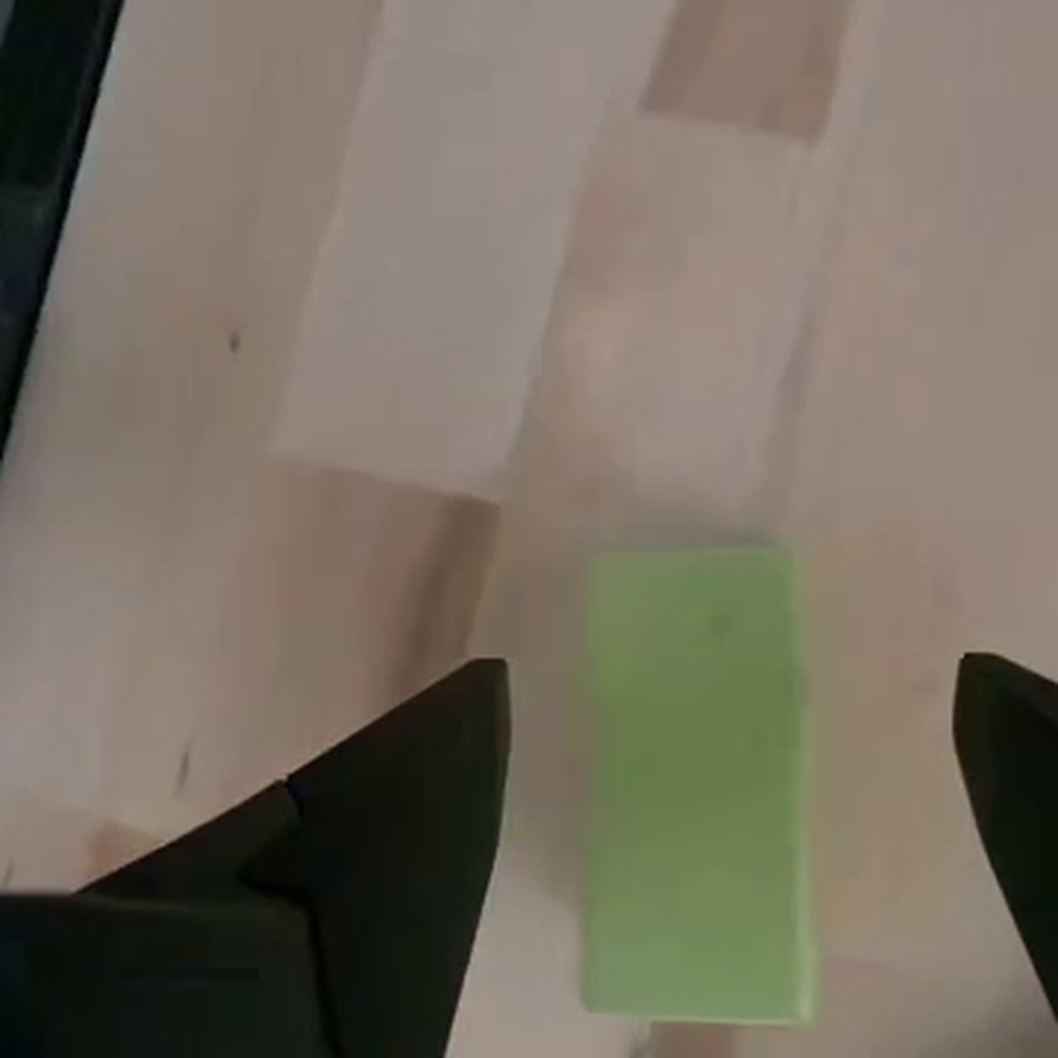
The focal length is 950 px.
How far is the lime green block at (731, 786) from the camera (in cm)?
12.2
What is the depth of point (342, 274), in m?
0.164
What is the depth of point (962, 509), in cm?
14.7
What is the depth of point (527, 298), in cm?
15.9
